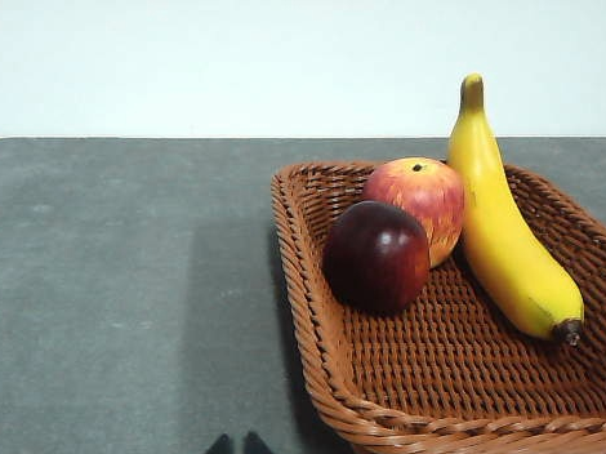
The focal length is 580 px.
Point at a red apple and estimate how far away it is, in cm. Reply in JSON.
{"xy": [419, 200], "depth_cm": 36.7}
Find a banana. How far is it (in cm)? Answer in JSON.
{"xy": [503, 225], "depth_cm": 37.1}
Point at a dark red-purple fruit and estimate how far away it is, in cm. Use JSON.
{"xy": [378, 256], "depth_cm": 33.1}
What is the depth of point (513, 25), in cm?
64.9
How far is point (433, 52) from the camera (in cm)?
66.1
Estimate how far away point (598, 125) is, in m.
0.718
